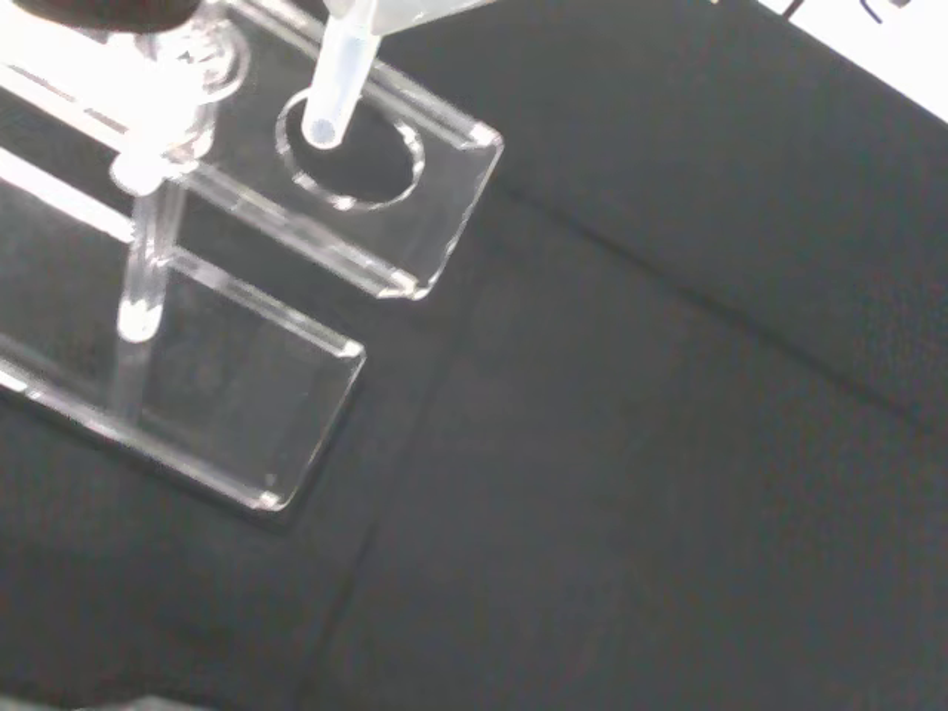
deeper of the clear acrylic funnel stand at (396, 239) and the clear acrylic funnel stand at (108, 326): The clear acrylic funnel stand at (108, 326)
